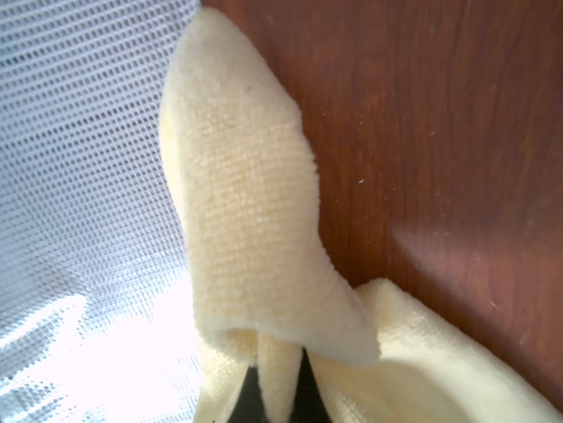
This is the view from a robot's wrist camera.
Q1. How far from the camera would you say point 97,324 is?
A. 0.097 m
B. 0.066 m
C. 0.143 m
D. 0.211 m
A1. C. 0.143 m

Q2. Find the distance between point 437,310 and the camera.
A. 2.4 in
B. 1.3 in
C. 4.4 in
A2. C. 4.4 in

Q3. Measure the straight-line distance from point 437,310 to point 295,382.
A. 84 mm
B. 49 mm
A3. A. 84 mm

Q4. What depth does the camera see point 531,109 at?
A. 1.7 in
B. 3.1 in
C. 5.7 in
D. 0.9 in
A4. B. 3.1 in

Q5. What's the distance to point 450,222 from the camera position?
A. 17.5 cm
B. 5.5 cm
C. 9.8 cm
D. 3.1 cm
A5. C. 9.8 cm

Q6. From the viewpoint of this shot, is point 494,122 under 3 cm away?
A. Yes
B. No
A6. B. No

